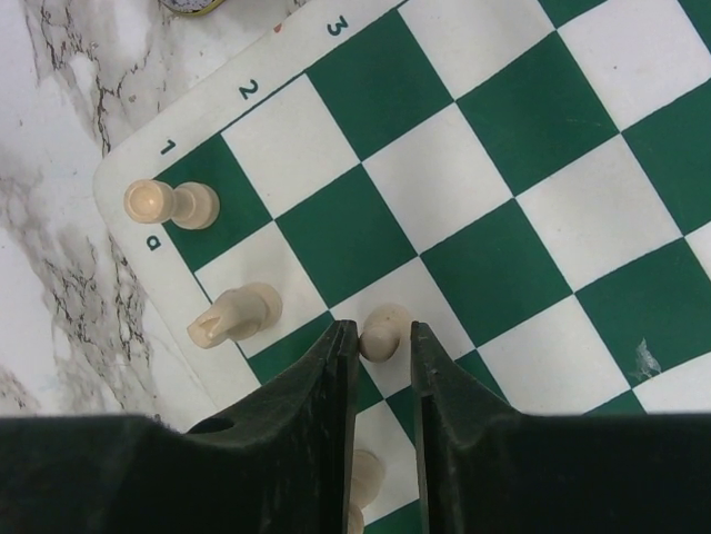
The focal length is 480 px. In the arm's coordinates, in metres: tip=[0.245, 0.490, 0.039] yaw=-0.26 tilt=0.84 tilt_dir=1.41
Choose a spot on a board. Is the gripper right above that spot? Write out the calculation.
Board: at (566, 172)
Spot straight below the gripper: (387, 327)
Gap right in the picture ≈ 0.057 m
Gap up in the picture ≈ 0.048 m
Picture right, in the arm's axes = (cos(yaw), sin(yaw)) = (cos(-0.26), sin(-0.26)) = (0.966, -0.257)
Picture up, in the arm's axes = (-sin(yaw), cos(yaw)) = (0.257, 0.966)
Move = gap right · picture right + gap up · picture up = 0.057 · (0.966, -0.257) + 0.048 · (0.257, 0.966) = (0.067, 0.032) m
New position = tip + move = (0.245, 0.490) + (0.067, 0.032) = (0.312, 0.522) m
Distance to move = √(0.067² + 0.032²) = 0.074 m
Lined up (within 0.02 m)? 0.074 ≥ 0.02, so no
